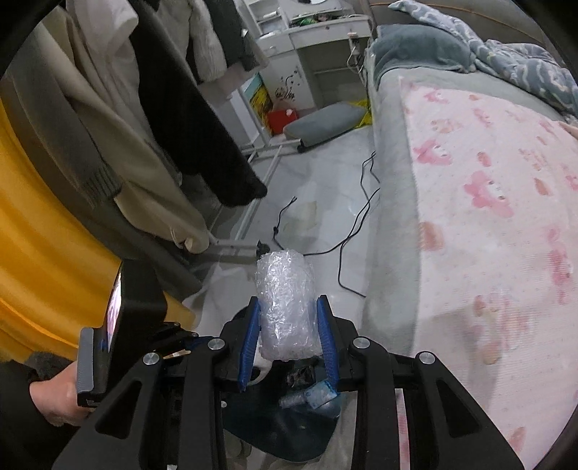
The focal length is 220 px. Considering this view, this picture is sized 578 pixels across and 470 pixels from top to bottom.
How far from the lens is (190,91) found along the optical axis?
0.31 metres

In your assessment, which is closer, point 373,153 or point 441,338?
point 441,338

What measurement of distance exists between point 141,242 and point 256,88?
3.872 ft

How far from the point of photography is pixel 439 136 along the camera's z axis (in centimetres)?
22.1

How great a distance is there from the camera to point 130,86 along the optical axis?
10.55 inches

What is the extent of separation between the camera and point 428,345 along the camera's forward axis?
0.370ft

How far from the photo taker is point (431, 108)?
0.867 feet

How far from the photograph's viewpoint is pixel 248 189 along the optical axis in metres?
0.49

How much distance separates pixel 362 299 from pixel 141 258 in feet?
2.12

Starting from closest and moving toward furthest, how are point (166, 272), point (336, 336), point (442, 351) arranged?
point (336, 336), point (442, 351), point (166, 272)

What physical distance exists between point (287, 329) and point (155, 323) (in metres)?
0.08

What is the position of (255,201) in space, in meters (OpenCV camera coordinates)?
(-0.143, -0.182, 0.952)

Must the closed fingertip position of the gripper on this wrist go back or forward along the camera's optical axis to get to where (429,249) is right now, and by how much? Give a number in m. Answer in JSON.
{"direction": "forward", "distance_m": 0.023}

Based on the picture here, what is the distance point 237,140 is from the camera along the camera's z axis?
1.17 m

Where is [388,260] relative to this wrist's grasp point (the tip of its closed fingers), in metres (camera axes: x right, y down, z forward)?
(0.099, -0.020, 0.079)

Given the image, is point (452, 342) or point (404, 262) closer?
point (452, 342)

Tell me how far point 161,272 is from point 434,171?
735mm

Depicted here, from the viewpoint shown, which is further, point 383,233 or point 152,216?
point 152,216

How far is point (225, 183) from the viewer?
486 millimetres

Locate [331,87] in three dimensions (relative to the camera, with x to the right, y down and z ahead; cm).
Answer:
(31.5, -114.2, 131.6)

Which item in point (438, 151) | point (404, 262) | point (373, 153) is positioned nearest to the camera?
point (404, 262)

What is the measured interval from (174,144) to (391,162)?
452mm

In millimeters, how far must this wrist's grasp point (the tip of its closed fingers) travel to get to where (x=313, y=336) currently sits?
28

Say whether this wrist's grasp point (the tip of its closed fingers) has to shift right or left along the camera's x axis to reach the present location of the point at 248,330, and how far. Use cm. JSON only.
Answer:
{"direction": "left", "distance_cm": 1.8}

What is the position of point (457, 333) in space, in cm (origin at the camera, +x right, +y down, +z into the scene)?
(11.0, 5.8, 10.4)

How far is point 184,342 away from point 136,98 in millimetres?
445

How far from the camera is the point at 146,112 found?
13.47 inches
